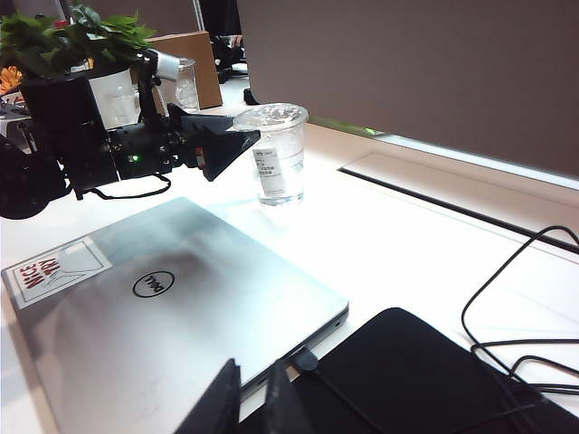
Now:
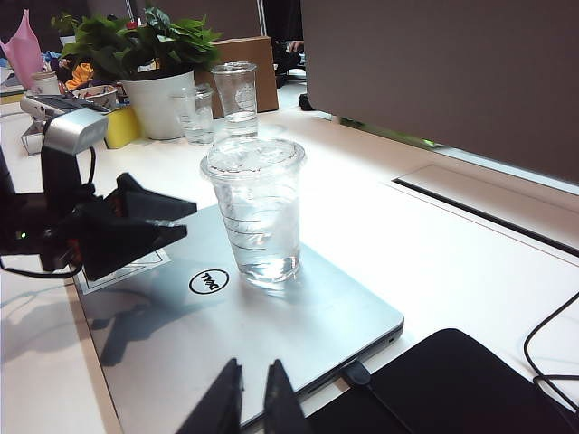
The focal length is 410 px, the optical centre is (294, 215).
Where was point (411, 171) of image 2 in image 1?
[354, 159]
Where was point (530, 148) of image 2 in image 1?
[462, 131]
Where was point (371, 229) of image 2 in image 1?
[317, 218]
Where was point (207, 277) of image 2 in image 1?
[151, 279]
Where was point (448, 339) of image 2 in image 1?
[391, 318]
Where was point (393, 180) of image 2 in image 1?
[338, 169]
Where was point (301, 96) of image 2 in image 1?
[245, 90]
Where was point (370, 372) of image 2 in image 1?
[318, 357]
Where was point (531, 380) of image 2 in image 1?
[469, 349]
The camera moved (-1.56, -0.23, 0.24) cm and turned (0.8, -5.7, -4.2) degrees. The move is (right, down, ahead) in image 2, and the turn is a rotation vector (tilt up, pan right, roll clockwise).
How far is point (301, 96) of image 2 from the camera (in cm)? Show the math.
In image 1: (245, 90)
Lens distortion: small
With the camera's turn undone = (245, 90) rotated by (-0.8, 5.7, 4.2) degrees = (295, 95)
Parallax in x = 295 − 301 = -6 px, too small to triangulate
Estimated depth ≈ 109.1 cm
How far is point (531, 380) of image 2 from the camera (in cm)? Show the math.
In image 1: (469, 349)
Lens distortion: small
With the camera's turn undone = (469, 349) rotated by (-0.8, 5.7, 4.2) degrees = (509, 377)
Parallax in x = 509 − 531 = -22 px
Pixels from centre = 509 − 294 = 215 px
Depth = (focal length × move right − pixels from centre × move ahead) / parallax = (410 × (-1.56) − 215 × 0.24) / (-22) = (-639.6 − 51.6) / (-22) = -691.2 / (-22) = 31.4 cm
